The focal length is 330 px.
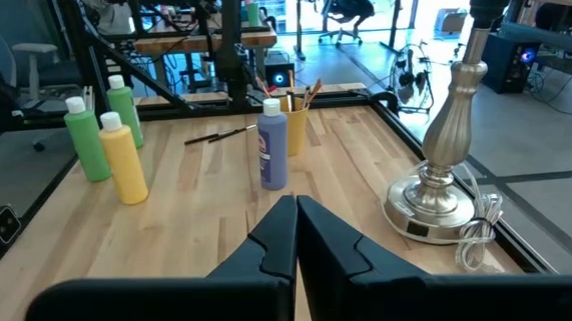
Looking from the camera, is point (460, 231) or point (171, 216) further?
point (171, 216)

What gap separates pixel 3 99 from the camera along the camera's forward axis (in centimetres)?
78.2

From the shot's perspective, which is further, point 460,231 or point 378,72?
point 378,72

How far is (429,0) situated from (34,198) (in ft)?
15.550

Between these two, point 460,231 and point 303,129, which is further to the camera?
point 303,129

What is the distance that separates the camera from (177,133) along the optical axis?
0.791 meters

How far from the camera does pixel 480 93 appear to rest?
323.2 cm

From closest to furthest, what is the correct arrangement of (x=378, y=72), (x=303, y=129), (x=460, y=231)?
(x=460, y=231) → (x=303, y=129) → (x=378, y=72)

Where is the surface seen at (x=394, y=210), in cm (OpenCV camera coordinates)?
(16.4, 7.6, 50.7)

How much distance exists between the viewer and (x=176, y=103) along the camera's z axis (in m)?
0.856

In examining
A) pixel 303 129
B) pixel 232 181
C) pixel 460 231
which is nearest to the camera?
pixel 460 231

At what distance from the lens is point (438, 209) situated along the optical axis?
478mm

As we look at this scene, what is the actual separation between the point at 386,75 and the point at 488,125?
3.757 ft

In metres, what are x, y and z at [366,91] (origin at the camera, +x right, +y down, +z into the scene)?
(0.228, -0.198, 0.946)

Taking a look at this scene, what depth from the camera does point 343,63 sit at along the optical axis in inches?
150.51

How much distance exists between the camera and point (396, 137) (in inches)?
29.91

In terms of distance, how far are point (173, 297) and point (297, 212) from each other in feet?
0.196

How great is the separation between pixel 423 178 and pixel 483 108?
2.917m

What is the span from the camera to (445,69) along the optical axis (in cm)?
343.7

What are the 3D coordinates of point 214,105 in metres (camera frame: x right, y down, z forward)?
(-0.204, -0.158, 0.923)

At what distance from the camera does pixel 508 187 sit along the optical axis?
1.947 meters

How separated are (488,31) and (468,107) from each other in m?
0.091

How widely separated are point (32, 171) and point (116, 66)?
1.824m
